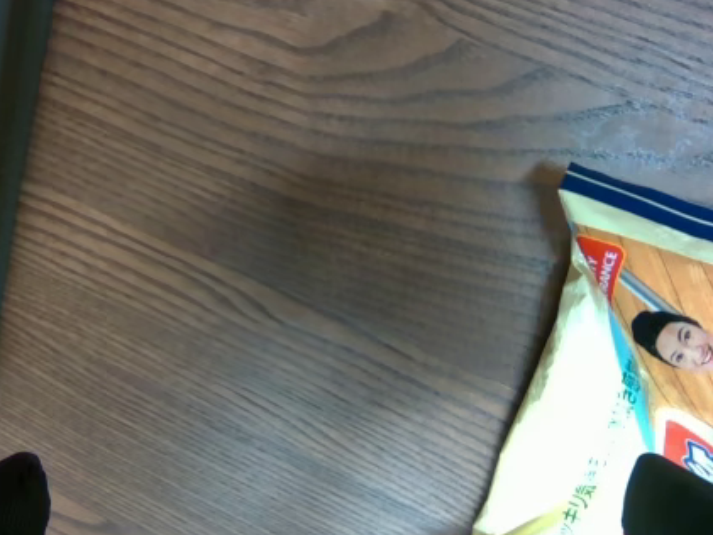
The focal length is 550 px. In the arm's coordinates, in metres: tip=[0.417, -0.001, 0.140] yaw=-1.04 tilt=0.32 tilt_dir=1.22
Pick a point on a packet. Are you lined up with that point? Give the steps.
Packet: at (701, 366)
Spot straight below the gripper: (394, 299)
Error right in the image ≈ 0.117 m
Error up in the image ≈ -0.016 m
Image right, in the arm's axes = (cos(yaw), sin(yaw)) = (cos(-1.04), sin(-1.04)) = (0.506, -0.862)
Image up, in the arm's axes = (-sin(yaw), cos(yaw)) = (0.862, 0.506)
Move = error right × image right + error up × image up = 0.117 × (0.506, -0.862) + (-0.016) × (0.862, 0.506) = (0.045, -0.109) m
Target = tip + move = (0.417, -0.001) + (0.045, -0.109) = (0.462, -0.110) m
Distance to move = √(0.045² + (-0.109)²) = 0.118 m
Lined up (within 0.02 m)? 0.118 ≥ 0.02, so no
